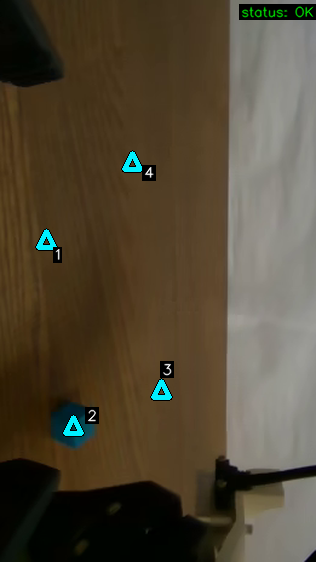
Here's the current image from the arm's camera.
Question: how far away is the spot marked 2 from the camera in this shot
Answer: About 347 mm.

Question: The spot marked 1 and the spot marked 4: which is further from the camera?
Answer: The spot marked 4.

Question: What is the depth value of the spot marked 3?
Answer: About 521 mm.

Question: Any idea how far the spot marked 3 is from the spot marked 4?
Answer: About 291 mm.

